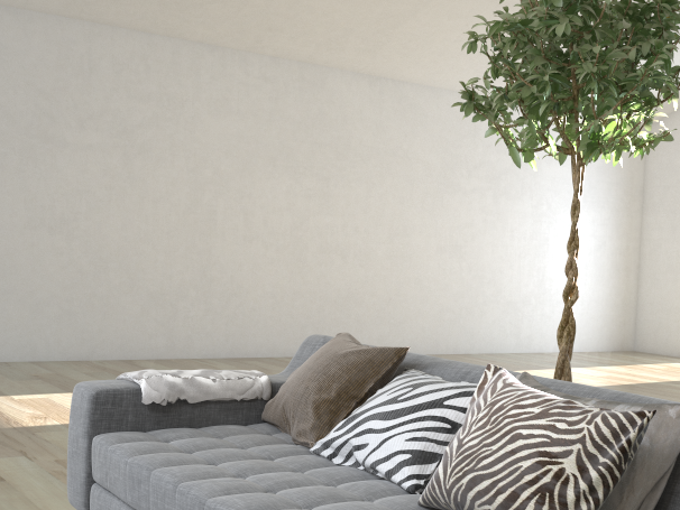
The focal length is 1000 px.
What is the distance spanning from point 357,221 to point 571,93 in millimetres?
6901

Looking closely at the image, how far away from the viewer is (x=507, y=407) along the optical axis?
218 cm

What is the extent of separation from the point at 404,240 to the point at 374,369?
281 inches

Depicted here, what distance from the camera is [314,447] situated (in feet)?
9.45

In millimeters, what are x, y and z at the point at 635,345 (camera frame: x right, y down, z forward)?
(3627, 1120, 11901)

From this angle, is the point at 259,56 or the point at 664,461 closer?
the point at 664,461

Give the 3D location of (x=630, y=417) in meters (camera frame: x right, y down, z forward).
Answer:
(0.59, 0.33, 1.98)

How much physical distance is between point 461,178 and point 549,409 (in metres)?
8.50

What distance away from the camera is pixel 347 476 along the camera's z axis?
103 inches

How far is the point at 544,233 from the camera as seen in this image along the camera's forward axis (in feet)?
36.4

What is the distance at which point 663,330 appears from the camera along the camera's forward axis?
11.5 metres

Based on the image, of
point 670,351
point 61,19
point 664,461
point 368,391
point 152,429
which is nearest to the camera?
point 664,461

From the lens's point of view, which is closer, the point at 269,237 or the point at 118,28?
the point at 118,28

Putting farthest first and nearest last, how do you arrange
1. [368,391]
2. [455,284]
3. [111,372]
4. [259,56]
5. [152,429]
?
[455,284]
[259,56]
[111,372]
[152,429]
[368,391]

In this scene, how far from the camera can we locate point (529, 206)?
10967 mm

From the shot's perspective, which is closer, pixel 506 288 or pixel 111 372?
pixel 111 372

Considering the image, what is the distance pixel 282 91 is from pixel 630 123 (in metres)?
6.65

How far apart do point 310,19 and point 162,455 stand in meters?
6.55

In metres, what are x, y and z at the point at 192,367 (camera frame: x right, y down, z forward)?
(-1.19, 0.92, 8.40)

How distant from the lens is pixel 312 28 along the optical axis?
8957 mm

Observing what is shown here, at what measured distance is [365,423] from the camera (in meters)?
2.72

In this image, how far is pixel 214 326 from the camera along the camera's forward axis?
9.12m

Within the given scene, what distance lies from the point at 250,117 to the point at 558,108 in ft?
21.2
